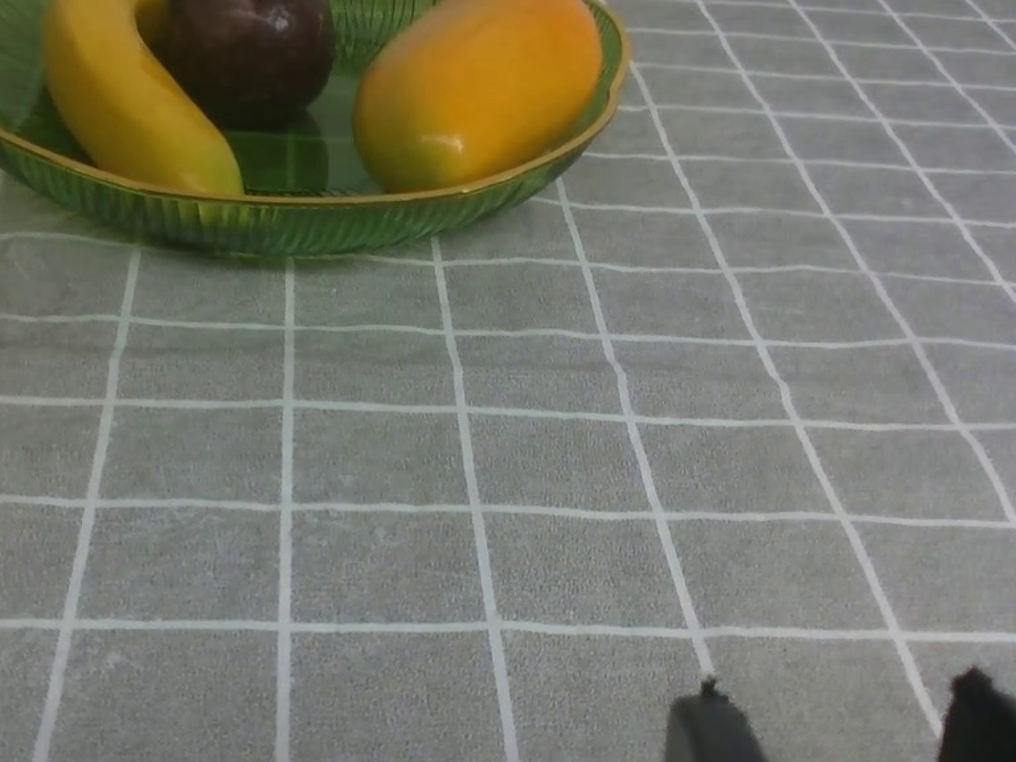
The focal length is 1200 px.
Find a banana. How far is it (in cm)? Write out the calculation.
Position in the image: (146, 134)
Endpoints: (69, 129), (176, 82)
Span in pixels = sqrt((176 - 69)**2 + (129 - 82)**2) = 117 px
Real span ~ 4.0 cm
Distance from the camera = focal length * real span / span in pixels = 1200 * 4.0 / 117 = 41.0 cm
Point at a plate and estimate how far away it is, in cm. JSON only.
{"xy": [311, 211], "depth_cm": 35.4}
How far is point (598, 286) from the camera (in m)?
0.39
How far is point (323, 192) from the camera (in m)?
0.41
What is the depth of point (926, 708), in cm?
27.3
